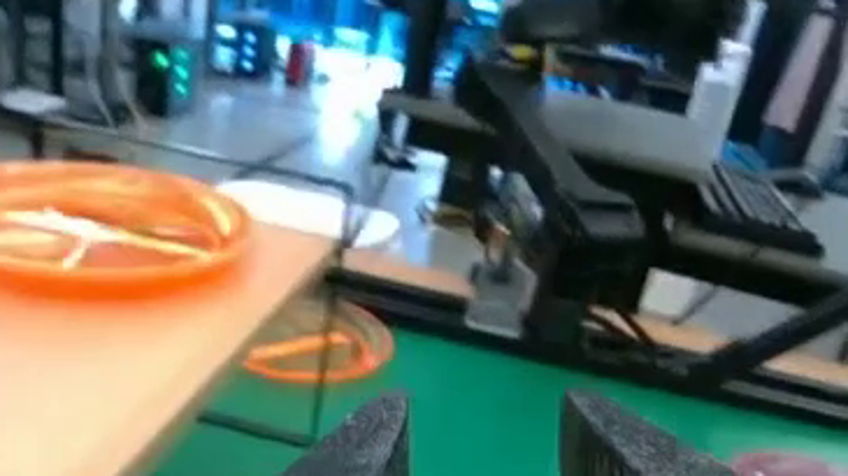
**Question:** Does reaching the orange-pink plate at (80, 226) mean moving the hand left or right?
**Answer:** Left.

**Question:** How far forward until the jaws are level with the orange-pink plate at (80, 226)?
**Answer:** About 266 millimetres.

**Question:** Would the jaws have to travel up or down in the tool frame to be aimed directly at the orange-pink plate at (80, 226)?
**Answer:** Down.

